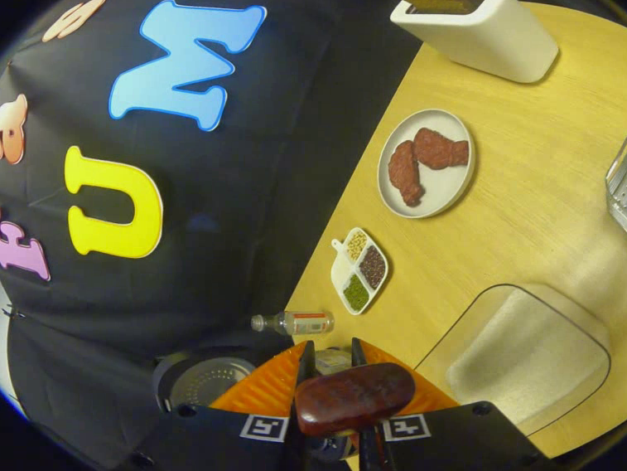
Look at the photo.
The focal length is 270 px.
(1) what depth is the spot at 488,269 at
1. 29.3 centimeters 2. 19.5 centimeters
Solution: 1. 29.3 centimeters
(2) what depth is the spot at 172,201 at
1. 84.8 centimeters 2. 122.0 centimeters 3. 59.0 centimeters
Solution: 3. 59.0 centimeters
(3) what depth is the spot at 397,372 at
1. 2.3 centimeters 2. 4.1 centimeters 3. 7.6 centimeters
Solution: 3. 7.6 centimeters
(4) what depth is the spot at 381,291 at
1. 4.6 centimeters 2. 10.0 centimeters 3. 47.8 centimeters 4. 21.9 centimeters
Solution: 3. 47.8 centimeters
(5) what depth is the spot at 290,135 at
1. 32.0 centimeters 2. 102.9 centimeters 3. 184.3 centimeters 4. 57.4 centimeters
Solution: 4. 57.4 centimeters
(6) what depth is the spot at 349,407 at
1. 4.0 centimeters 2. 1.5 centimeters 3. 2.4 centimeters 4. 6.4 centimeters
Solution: 4. 6.4 centimeters
